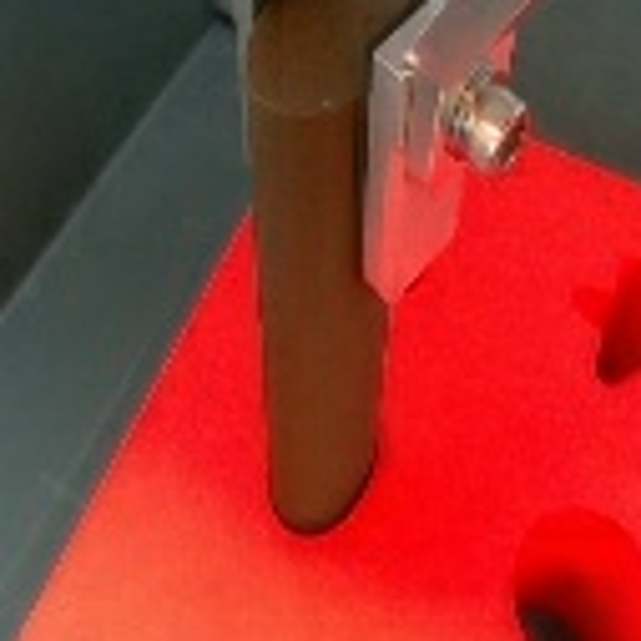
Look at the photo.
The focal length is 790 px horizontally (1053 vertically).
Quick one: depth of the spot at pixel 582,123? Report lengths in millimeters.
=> Looks like 310 mm.
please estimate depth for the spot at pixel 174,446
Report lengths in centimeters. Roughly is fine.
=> It's 20 cm away.
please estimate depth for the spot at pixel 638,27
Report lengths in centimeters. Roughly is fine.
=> I'd say 30 cm.
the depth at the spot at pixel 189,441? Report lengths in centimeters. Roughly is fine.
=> Maybe 20 cm.
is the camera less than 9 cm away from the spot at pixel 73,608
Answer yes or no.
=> no
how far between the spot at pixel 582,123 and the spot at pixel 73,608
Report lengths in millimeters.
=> Around 232 mm.
